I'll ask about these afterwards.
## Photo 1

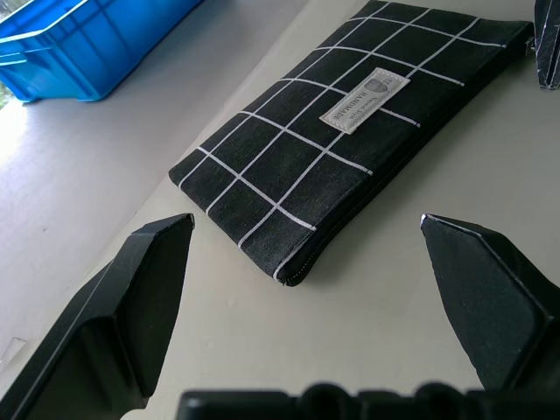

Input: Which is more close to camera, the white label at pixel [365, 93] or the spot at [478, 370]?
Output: The spot at [478, 370].
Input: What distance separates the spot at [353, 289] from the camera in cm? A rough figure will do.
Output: 16 centimetres.
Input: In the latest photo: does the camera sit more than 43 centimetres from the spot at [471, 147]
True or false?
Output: False.
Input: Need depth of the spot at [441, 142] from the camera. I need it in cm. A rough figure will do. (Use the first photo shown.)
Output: 20 centimetres.
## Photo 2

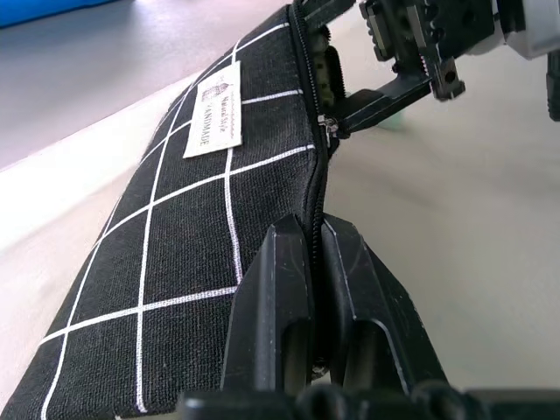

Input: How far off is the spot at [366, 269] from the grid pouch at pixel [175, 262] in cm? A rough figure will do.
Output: 6 centimetres.
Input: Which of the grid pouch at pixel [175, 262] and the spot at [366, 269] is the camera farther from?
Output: The grid pouch at pixel [175, 262].
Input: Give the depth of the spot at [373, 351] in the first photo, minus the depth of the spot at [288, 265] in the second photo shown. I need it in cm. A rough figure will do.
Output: 7 centimetres.
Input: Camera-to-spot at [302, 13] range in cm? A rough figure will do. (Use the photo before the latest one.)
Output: 36 centimetres.
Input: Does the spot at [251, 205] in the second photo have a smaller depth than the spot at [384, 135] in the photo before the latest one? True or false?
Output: True.
